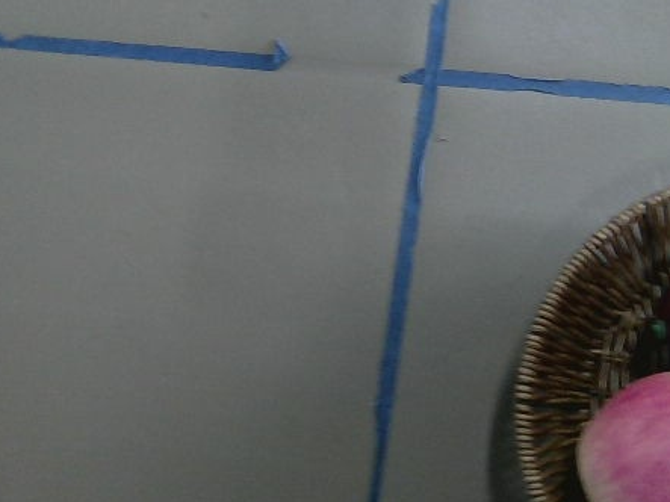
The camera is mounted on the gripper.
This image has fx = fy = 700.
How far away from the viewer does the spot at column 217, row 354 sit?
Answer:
~39.6 cm
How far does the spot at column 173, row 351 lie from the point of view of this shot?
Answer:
~40.0 cm
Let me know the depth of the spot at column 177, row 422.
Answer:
~39.3 cm
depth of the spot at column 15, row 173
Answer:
~42.9 cm
